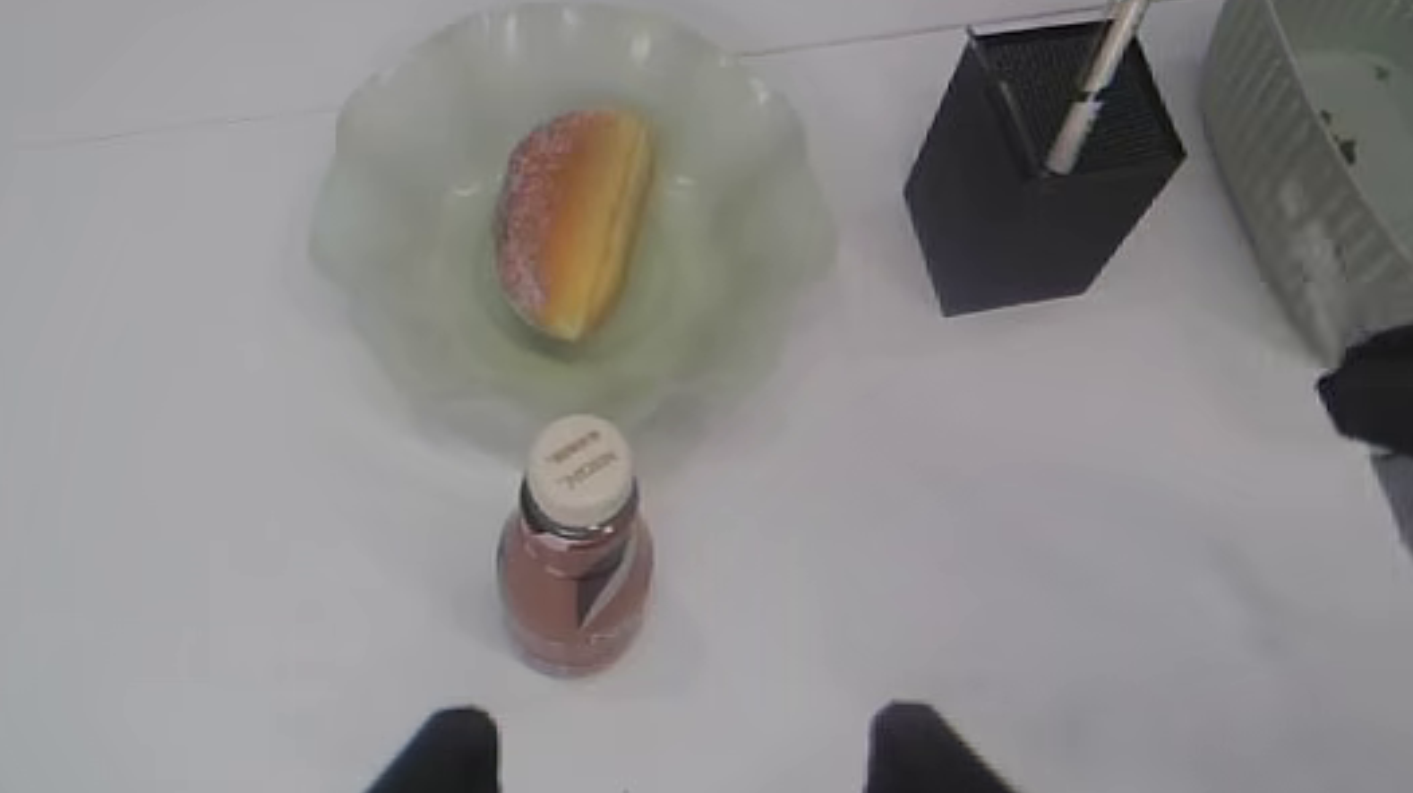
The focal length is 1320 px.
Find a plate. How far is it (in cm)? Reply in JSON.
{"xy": [740, 235], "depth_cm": 59.9}
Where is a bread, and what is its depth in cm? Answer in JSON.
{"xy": [570, 208], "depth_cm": 54.9}
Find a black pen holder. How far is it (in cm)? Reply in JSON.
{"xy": [1014, 229], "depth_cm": 54.5}
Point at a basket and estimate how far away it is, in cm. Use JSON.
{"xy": [1360, 92], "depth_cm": 68.2}
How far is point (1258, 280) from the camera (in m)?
0.632
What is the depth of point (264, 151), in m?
0.621
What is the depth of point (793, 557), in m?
0.560
